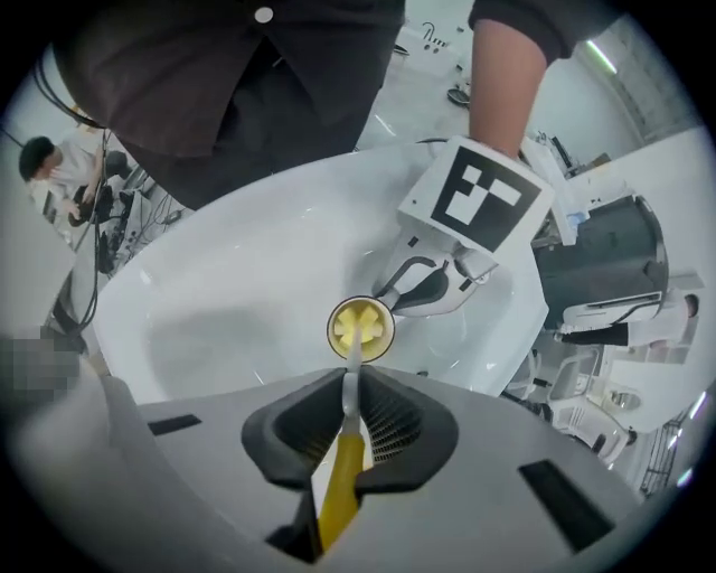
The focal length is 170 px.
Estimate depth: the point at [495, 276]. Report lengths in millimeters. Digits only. 264
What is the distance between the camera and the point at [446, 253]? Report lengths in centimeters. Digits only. 14.6
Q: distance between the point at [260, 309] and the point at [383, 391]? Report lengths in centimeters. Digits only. 21.4
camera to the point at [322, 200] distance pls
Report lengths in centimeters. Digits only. 17.1
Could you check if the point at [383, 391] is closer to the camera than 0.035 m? No
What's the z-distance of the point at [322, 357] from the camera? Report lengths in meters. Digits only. 0.247
